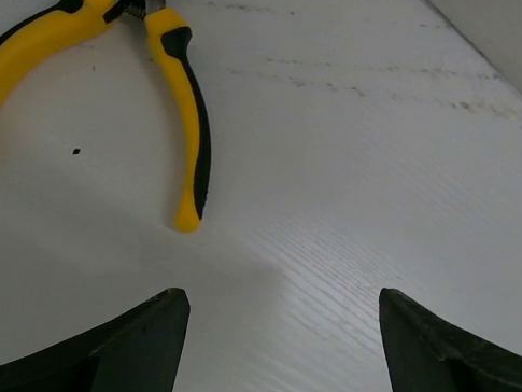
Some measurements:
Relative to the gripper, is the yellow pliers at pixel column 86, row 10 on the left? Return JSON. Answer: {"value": true}
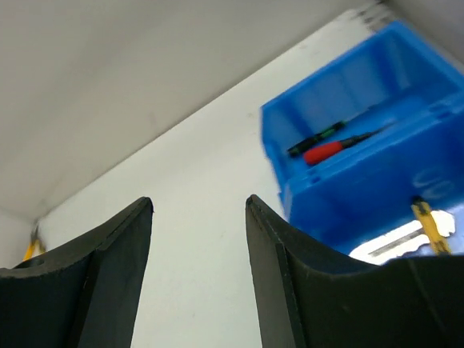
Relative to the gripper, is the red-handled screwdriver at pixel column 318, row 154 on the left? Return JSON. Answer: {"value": false}
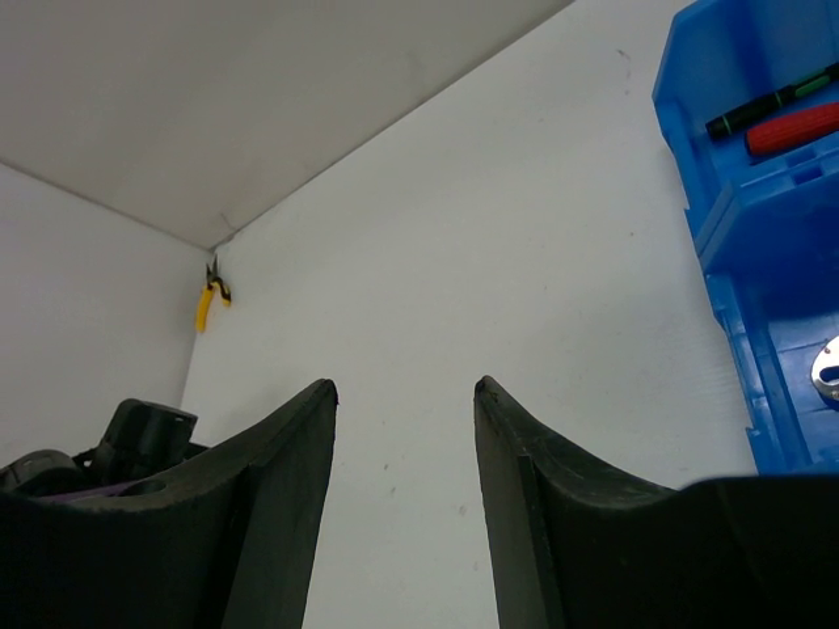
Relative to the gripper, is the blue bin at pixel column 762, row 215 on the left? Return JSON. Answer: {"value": false}
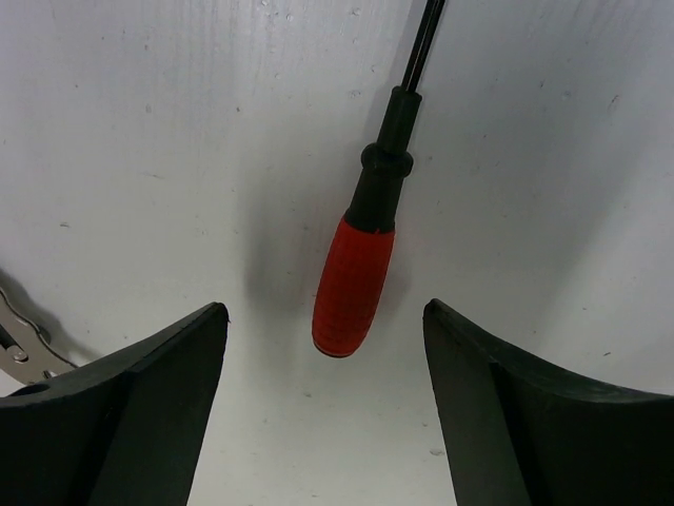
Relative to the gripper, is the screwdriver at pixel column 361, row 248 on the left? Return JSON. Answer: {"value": false}
